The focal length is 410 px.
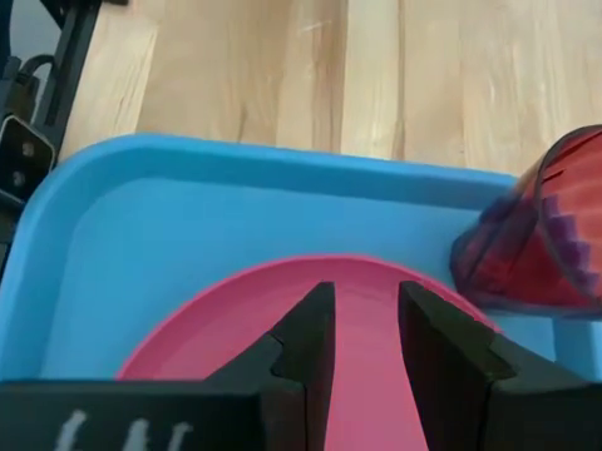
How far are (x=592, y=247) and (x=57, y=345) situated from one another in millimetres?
298

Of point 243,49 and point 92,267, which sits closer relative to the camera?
point 92,267

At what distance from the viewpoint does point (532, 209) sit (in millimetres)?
163

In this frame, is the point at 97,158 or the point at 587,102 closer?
the point at 97,158

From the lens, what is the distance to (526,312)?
0.694ft

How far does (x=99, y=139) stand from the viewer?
27.3 centimetres

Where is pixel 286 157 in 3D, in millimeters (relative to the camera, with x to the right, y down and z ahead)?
(-9, -42, 253)

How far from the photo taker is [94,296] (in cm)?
23.9

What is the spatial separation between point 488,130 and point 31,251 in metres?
0.309

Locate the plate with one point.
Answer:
[343,315]

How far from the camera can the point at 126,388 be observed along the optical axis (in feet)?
0.119

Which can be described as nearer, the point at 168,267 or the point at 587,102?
the point at 168,267

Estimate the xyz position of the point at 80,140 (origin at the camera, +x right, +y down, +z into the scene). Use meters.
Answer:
(-0.143, -0.055, 0.271)

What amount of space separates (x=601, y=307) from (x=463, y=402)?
0.392 feet

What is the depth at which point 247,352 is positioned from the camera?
6.7 centimetres

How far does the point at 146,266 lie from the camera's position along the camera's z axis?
0.810 ft

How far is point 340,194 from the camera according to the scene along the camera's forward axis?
270 millimetres

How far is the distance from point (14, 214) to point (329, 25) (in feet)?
0.820
